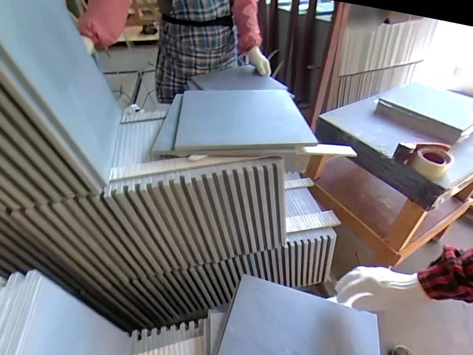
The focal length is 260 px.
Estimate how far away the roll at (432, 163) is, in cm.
78.4
